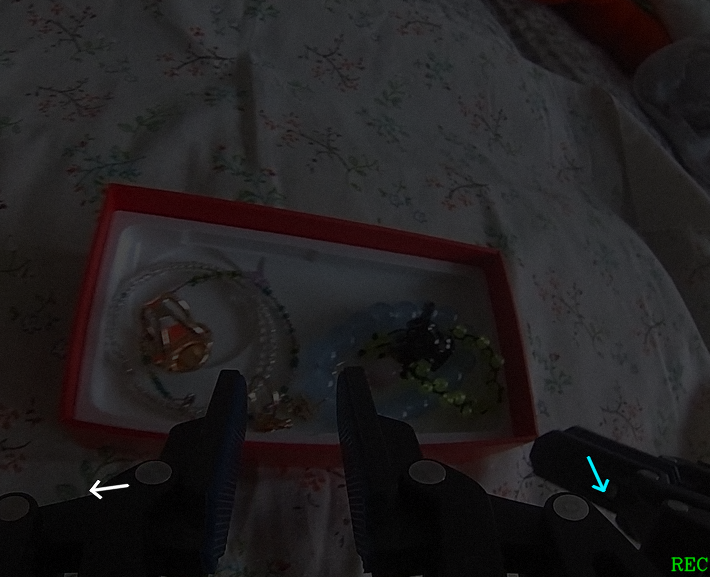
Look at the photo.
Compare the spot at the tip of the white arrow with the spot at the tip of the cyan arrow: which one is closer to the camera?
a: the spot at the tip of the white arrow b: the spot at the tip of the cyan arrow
b
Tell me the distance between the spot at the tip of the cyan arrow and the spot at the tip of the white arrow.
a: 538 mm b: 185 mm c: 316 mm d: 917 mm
b
